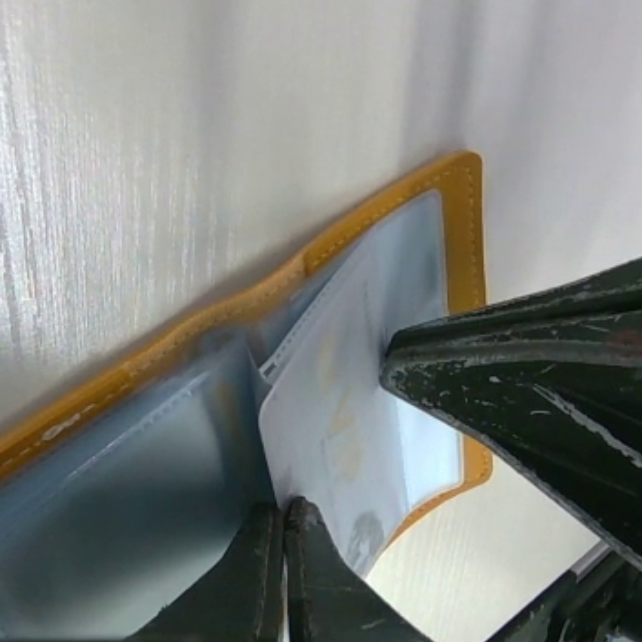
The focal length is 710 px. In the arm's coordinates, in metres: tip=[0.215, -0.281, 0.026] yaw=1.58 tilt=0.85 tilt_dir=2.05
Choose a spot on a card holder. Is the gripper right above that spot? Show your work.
Card holder: at (68, 528)
Where the gripper would land: (239, 491)
Gap right in the image ~ -0.044 m
Gap up in the image ~ 0.017 m (measured parallel to the ground, though from here the point appears below the landing spot)
Image right, in the arm's axes = (cos(yaw), sin(yaw)) = (cos(1.58), sin(1.58)) = (-0.009, 1.000)
Image up, in the arm's axes = (-sin(yaw), cos(yaw)) = (-1.000, -0.009)
Move = gap right * image right + gap up * image up = -0.044 * (-0.009, 1.000) + 0.017 * (-1.000, -0.009) = (-0.017, -0.044) m
Target = tip + move = (0.215, -0.281) + (-0.017, -0.044) = (0.198, -0.325) m
Distance to move = sqrt((-0.017)**2 + (-0.044)**2) = 0.047 m
Lined up (within 0.02 m)? 0.047 >= 0.02, so no
